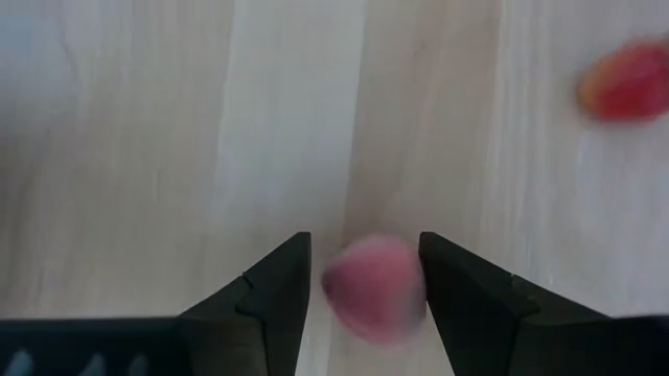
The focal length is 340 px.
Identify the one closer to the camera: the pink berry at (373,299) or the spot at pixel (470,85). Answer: pink berry at (373,299)
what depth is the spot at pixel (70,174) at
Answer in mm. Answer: 120
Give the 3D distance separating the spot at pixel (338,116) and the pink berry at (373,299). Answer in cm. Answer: 6.3
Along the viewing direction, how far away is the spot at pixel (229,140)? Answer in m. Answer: 0.120
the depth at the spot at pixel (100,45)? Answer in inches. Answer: 4.7
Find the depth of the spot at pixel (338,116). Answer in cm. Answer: 12.0
